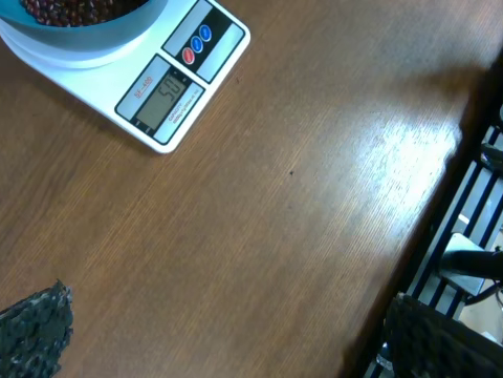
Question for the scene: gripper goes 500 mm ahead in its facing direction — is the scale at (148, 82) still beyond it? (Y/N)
N

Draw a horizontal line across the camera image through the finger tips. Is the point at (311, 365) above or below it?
below

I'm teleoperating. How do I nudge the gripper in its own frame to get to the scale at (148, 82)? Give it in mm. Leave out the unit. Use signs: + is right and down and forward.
-78, -23, 250

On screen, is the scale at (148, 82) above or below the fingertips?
above

